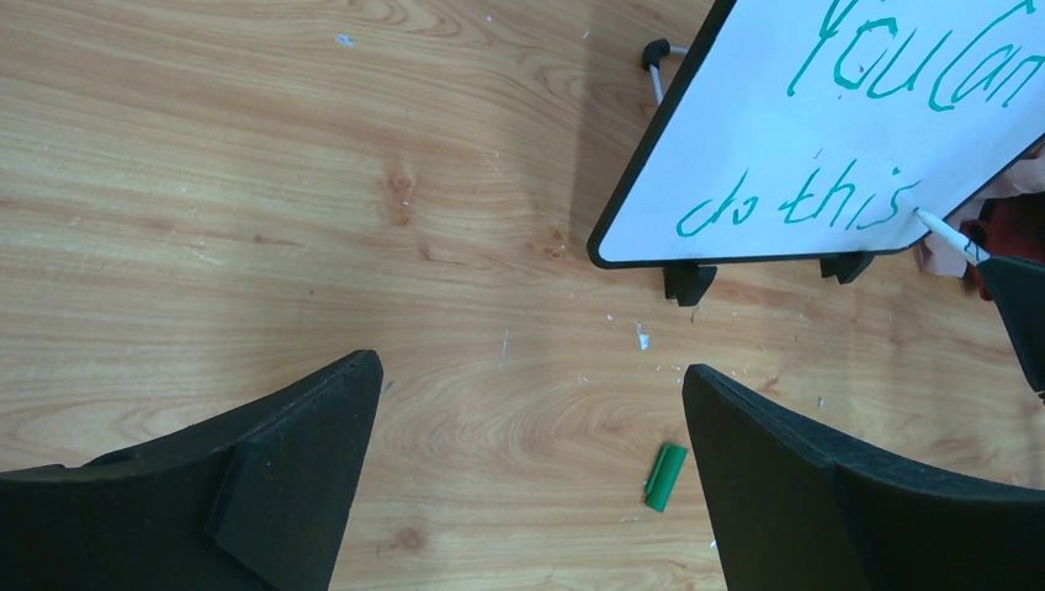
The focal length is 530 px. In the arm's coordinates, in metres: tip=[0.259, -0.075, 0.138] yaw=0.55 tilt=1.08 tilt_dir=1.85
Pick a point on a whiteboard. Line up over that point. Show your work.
Whiteboard: at (847, 105)
Spot straight below the gripper: (416, 368)
Error right in the image ≈ 0.167 m
Error up in the image ≈ 0.127 m
Image right, in the arm's axes = (cos(yaw), sin(yaw)) = (cos(0.55), sin(0.55)) = (0.853, 0.523)
Image up, in the arm's axes = (-sin(yaw), cos(yaw)) = (-0.523, 0.853)
Move = error right * image right + error up * image up = 0.167 * (0.853, 0.523) + 0.127 * (-0.523, 0.853) = (0.076, 0.196) m
New position = tip + move = (0.259, -0.075) + (0.076, 0.196) = (0.335, 0.121) m
Length of the move = sqrt(0.076^2 + 0.196^2) = 0.210 m
Lined up already (within 0.02 m)? 0.210 >= 0.02, so no
